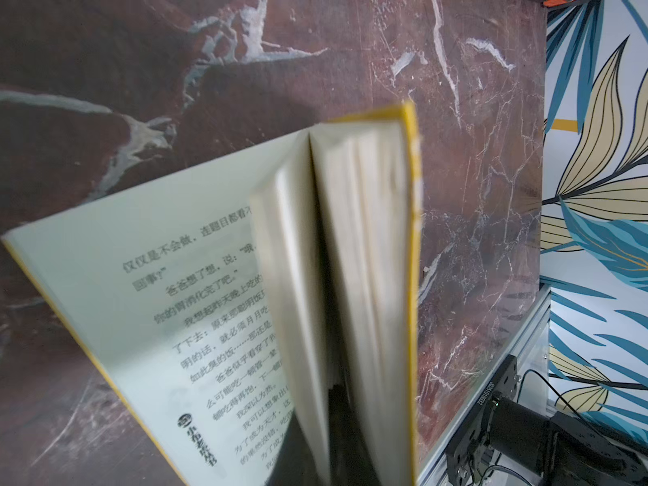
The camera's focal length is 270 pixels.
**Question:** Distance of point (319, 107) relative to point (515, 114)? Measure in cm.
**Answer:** About 32.7 cm.

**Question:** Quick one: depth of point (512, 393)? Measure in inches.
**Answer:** About 17.2 in.

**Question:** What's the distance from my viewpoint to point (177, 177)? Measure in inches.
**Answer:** About 4.7 in.

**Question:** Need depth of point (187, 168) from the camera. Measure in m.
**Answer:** About 0.124 m.

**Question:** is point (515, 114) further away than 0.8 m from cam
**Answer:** No.

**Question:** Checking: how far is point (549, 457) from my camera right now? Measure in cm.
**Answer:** About 31.0 cm.

